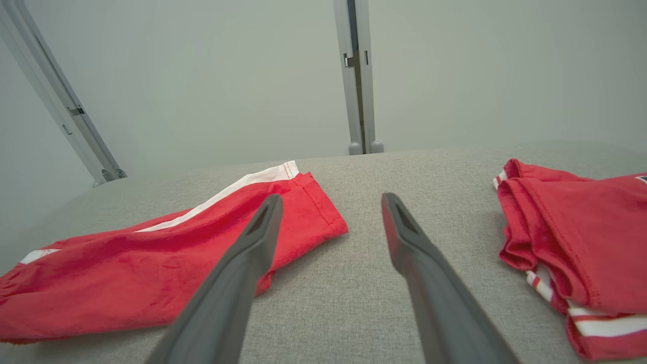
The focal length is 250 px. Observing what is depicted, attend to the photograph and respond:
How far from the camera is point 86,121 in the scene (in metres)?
0.92

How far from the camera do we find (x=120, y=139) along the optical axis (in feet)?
3.14

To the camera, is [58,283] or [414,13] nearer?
[58,283]

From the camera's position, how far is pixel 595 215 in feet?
0.61

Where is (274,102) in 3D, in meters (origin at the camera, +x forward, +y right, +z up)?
(0.787, -0.147, 0.249)

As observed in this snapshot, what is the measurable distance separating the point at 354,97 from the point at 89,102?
0.97 m

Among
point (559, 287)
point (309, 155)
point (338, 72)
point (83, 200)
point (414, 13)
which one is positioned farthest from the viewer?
point (309, 155)

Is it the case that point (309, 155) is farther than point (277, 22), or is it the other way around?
point (309, 155)

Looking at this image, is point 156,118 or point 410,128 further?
point 156,118

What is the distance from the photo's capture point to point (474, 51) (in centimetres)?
62.0

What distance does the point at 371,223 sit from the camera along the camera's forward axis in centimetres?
27.1

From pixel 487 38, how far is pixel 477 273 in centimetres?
65.3

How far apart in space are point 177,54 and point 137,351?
0.83 m

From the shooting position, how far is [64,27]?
75.0cm

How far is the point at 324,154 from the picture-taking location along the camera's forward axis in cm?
85.4

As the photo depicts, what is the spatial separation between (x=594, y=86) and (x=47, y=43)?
1668 mm

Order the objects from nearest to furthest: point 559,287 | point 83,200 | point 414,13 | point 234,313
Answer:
point 234,313 < point 559,287 < point 83,200 < point 414,13

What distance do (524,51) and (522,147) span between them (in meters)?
0.40

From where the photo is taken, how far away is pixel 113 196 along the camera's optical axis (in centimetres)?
46.4

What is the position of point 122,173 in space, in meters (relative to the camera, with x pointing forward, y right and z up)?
(1.023, -0.834, 0.033)

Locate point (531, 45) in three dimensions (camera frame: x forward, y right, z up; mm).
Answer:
(587, 520, 336)

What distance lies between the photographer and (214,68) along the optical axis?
76.1 cm

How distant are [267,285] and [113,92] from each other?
1.02 m
